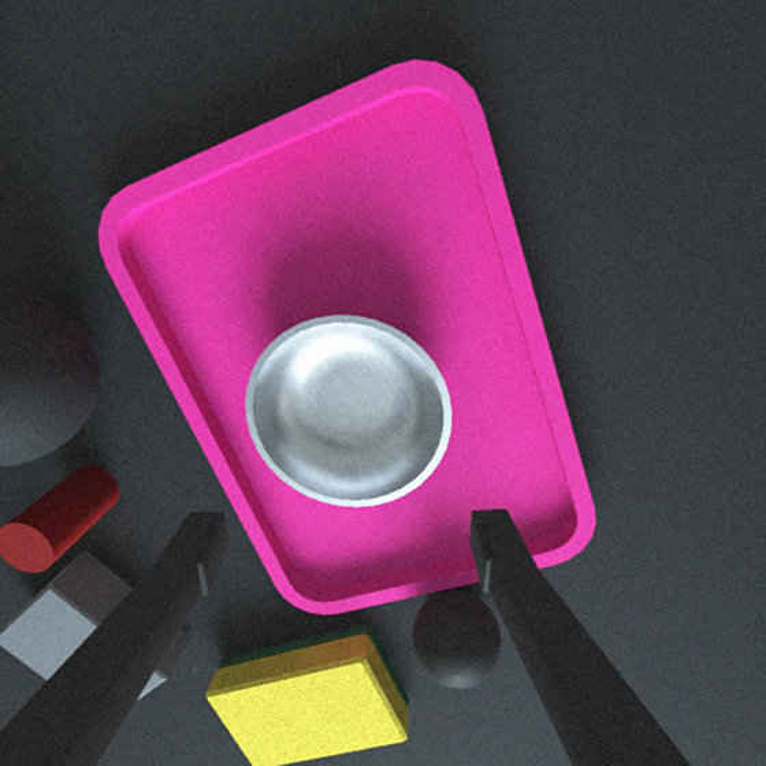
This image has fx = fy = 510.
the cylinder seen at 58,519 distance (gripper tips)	16.5 cm
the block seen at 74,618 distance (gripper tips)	21.1 cm
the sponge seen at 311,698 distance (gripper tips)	19.0 cm
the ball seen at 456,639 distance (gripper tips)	13.2 cm
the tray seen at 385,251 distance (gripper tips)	11.8 cm
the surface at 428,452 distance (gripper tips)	8.9 cm
